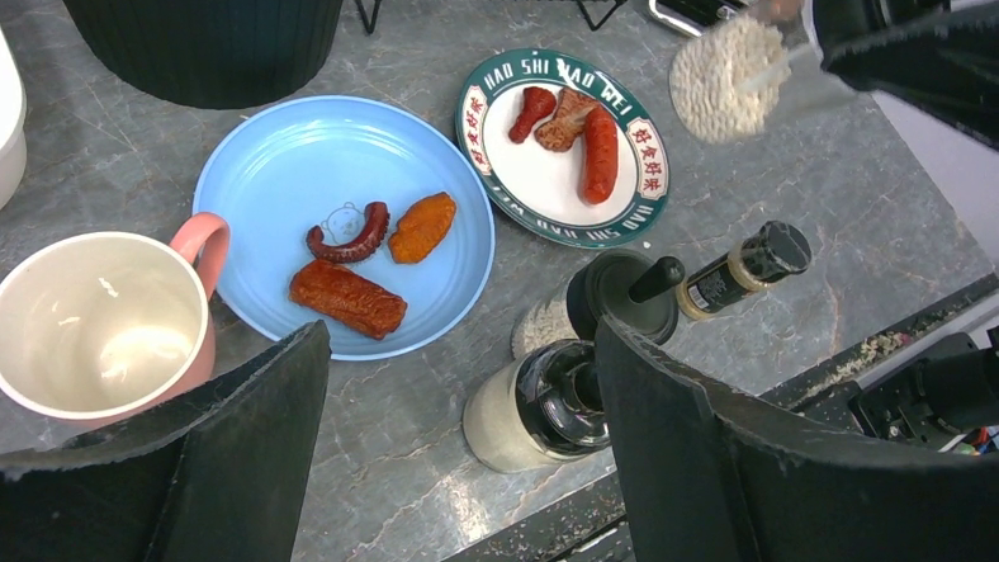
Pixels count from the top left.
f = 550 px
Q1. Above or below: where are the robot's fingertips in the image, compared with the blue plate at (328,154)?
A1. below

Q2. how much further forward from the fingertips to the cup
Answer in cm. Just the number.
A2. 7.4

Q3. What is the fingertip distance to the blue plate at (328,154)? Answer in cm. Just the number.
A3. 29.2

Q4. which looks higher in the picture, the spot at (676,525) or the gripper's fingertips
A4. the gripper's fingertips

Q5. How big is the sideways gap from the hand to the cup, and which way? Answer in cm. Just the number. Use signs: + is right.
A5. -19.3

